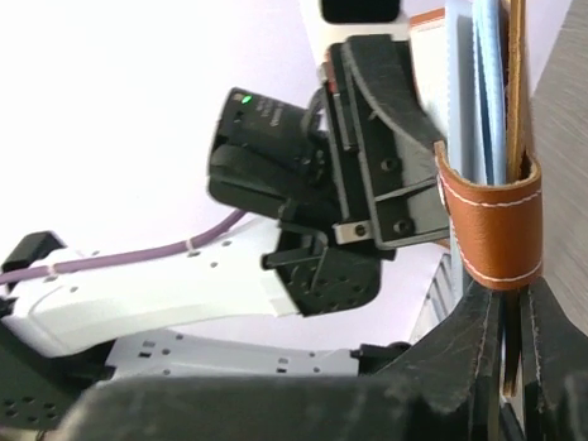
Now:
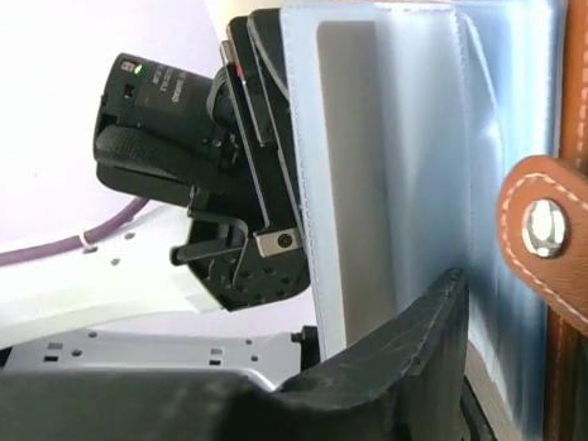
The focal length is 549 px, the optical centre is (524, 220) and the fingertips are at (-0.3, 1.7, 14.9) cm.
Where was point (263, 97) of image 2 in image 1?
[351, 107]
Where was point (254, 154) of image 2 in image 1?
[340, 157]
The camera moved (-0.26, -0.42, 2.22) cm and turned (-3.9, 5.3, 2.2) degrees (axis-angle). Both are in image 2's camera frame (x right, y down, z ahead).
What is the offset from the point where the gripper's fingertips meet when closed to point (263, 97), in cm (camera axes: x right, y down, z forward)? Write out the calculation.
In image 1: (351, 107)
Lens distortion: too large to triangulate
Estimated depth: about 21.4 cm
Right of the camera = (x - centre x) * depth / focal length = (263 - 524) * 21.4 / 549 = -10.2 cm
Down from the camera = (y - centre y) * depth / focal length = (97 - 220) * 21.4 / 549 = -4.8 cm
From the fingertips = (right, down, depth) - fingertips = (-10.2, -4.8, 21.4) - (-0.3, 1.7, 14.9) = (-9.9, -6.5, 6.5) cm
Between the fingers? no
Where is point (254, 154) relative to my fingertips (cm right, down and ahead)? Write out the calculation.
In image 1: (340, 157)
Lens distortion: too large to triangulate
Estimated depth: about 22.4 cm
Right of the camera = (x - centre x) * depth / focal length = (254 - 524) * 22.4 / 549 = -11.0 cm
Down from the camera = (y - centre y) * depth / focal length = (154 - 220) * 22.4 / 549 = -2.7 cm
From the fingertips = (right, down, depth) - fingertips = (-11.0, -2.7, 22.4) - (-0.3, 1.7, 14.9) = (-10.7, -4.4, 7.5) cm
Between the fingers? no
